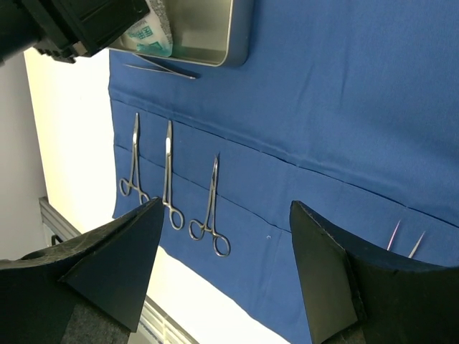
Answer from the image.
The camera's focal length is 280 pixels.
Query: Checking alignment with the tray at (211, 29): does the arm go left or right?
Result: Left
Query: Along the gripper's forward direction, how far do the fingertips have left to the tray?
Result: Approximately 19.0cm
